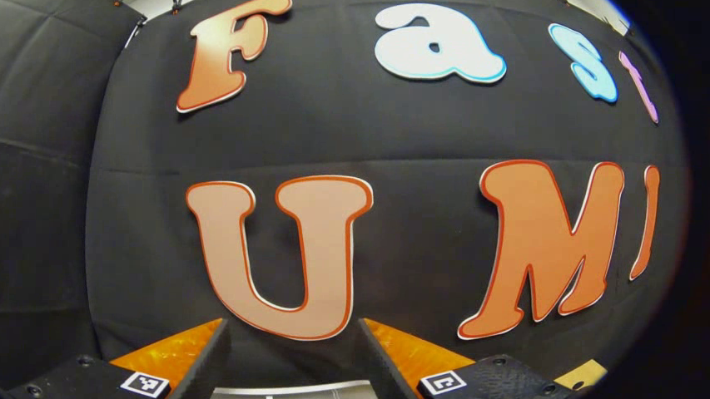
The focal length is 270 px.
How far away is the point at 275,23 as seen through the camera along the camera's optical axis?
480mm

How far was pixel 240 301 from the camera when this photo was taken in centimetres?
43.7

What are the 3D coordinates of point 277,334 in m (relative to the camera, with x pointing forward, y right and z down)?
(0.427, -0.128, 0.291)

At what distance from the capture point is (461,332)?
1.269 ft

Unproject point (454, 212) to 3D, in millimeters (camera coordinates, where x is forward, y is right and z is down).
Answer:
(397, 157, 23)

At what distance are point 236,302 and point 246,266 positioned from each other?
9.3 centimetres

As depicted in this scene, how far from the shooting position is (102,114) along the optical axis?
442mm

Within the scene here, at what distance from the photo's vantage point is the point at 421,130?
41.7 centimetres

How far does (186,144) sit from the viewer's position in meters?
0.477

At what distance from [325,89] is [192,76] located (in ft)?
1.198

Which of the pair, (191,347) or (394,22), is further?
(394,22)

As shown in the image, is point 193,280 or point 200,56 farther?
point 200,56

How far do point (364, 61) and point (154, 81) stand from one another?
0.561 metres

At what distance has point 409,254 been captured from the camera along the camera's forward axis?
40.4cm

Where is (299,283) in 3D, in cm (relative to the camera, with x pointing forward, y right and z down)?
(42.4, -8.8, 16.2)

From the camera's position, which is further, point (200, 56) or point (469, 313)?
point (200, 56)

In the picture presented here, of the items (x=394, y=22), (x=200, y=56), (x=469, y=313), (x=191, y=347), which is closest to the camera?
(x=191, y=347)

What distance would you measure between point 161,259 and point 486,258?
2.020 feet

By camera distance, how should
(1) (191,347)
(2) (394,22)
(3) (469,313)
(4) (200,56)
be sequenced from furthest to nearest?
1. (4) (200,56)
2. (2) (394,22)
3. (3) (469,313)
4. (1) (191,347)

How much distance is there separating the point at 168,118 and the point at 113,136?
172 millimetres

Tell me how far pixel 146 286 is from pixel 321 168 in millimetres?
478

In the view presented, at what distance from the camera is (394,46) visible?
0.434 m

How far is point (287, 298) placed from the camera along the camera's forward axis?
1.395ft
